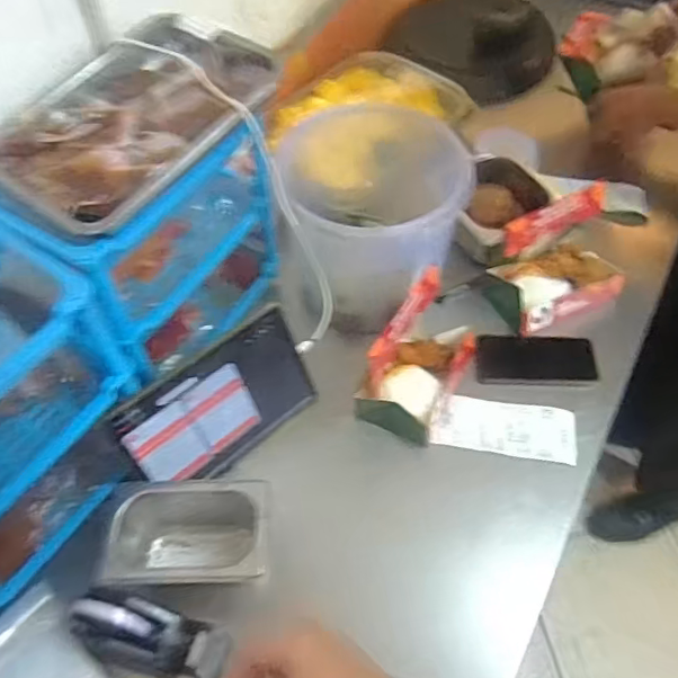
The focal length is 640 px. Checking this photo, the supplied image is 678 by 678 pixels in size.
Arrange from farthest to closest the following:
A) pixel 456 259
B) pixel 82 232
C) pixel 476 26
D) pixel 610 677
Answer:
pixel 610 677 → pixel 476 26 → pixel 456 259 → pixel 82 232

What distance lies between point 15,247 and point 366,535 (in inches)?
21.35

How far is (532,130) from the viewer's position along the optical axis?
116.3 cm

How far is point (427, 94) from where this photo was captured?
118.6 centimetres

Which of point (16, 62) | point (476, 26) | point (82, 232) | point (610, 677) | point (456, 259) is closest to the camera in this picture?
point (82, 232)

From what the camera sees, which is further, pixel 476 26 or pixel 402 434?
pixel 476 26

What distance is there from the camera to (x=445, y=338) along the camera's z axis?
34.60 inches

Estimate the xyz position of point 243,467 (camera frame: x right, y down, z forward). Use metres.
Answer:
(-0.126, 0.171, 0.845)

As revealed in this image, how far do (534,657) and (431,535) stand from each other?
33.01 inches

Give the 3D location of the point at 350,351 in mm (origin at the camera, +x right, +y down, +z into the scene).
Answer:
(16, 18, 860)

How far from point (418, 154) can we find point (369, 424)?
491 mm

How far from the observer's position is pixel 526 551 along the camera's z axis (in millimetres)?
777

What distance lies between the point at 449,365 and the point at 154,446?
39.6 centimetres

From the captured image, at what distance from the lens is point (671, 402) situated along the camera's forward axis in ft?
4.47

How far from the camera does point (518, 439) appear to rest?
0.83 meters

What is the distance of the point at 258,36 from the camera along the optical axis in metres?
1.09

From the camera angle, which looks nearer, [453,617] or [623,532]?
[453,617]

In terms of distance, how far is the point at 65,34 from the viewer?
0.77m

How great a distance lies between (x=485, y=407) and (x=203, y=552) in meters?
0.41

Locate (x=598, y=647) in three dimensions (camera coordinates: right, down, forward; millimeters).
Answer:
(588, 698, 1440)

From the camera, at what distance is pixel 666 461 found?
143.6 centimetres

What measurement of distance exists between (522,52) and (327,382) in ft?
2.78

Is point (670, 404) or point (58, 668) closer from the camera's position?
point (58, 668)
